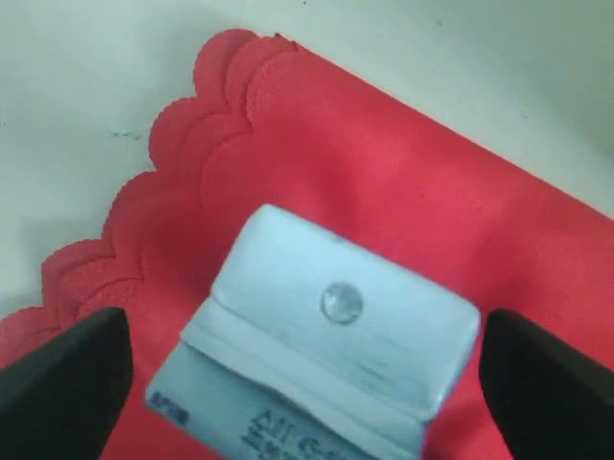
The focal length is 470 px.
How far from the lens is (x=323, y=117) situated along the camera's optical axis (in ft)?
0.613

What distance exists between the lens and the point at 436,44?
0.212 metres

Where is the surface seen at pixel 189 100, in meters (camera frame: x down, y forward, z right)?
(-0.047, 0.201, -0.049)

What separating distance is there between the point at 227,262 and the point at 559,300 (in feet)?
0.436

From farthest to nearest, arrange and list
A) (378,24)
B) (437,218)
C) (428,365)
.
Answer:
1. (378,24)
2. (437,218)
3. (428,365)

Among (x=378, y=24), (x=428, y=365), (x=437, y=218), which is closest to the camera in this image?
(x=428, y=365)

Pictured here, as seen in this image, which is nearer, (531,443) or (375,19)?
(531,443)

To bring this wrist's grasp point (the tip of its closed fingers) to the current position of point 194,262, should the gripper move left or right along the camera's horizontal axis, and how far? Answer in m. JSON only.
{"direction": "left", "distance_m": 0.043}

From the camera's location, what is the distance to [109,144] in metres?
0.218

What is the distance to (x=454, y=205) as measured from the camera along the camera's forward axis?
0.178m

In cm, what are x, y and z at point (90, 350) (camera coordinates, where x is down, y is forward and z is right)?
(2.9, 9.8, -4.4)

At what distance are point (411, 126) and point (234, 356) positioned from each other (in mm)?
127

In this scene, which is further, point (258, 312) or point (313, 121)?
point (313, 121)

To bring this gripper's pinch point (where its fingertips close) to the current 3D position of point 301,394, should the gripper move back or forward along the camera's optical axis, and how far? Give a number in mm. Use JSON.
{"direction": "back", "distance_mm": 40}

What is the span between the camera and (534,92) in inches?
7.90

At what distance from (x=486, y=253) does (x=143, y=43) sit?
0.601 ft

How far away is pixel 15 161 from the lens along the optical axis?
222 mm

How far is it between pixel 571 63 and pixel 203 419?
0.203 meters

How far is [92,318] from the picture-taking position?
107 mm

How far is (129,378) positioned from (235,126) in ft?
0.350

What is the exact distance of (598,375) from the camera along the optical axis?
0.281 feet

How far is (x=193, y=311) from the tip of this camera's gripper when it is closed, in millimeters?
73

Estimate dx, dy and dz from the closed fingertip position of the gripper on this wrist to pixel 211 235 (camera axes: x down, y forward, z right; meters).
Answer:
(-0.022, 0.066, -0.036)

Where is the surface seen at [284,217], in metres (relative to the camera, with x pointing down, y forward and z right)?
(0.001, 0.091, -0.004)

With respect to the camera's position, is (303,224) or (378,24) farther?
(378,24)

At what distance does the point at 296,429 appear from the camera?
78mm

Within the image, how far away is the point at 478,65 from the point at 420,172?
0.063m
